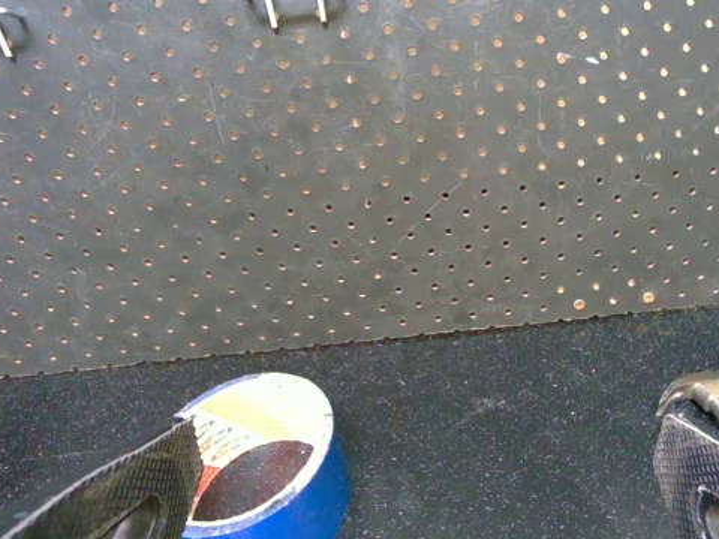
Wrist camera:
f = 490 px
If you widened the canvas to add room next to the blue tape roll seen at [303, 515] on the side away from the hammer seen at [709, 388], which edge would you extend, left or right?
left
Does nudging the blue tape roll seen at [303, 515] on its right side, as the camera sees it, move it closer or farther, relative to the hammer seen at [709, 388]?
farther
